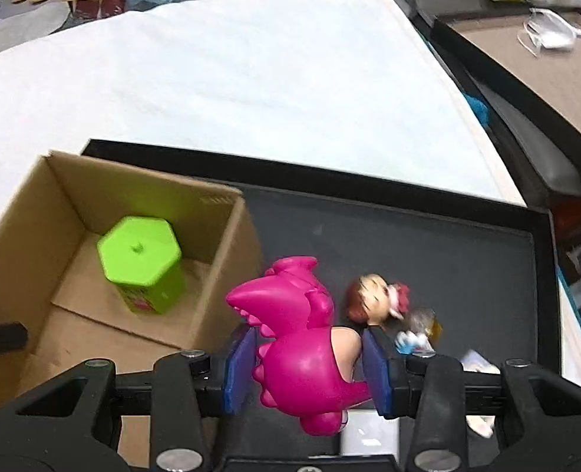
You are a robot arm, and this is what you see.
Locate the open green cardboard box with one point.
I can't find the open green cardboard box in this picture.
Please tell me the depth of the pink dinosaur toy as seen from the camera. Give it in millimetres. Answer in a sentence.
In this image, the depth of the pink dinosaur toy is roughly 128 millimeters.
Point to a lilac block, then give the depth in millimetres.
I don't see any lilac block in this image.
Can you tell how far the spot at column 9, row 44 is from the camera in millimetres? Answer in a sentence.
The depth of the spot at column 9, row 44 is 1259 millimeters.
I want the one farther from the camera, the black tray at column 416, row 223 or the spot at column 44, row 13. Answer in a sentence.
Of the black tray at column 416, row 223 and the spot at column 44, row 13, the one sitting further away is the spot at column 44, row 13.
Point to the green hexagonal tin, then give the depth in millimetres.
column 142, row 264, 271 millimeters
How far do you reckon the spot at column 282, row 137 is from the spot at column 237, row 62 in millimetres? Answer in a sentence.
Taking depth into account, the spot at column 282, row 137 and the spot at column 237, row 62 are 132 millimeters apart.
